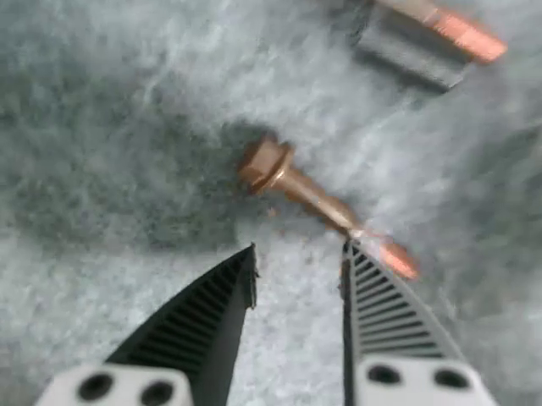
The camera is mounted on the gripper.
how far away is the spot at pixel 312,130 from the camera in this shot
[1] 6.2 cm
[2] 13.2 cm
[2] 13.2 cm
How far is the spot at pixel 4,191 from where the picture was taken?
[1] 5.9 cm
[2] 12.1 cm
[2] 12.1 cm
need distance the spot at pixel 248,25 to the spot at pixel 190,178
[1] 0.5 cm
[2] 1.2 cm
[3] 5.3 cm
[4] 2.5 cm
[3] 5.3 cm
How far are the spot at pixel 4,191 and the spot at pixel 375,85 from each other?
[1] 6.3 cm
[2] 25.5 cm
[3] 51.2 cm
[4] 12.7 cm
[4] 12.7 cm
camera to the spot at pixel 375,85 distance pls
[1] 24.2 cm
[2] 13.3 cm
[2] 13.3 cm
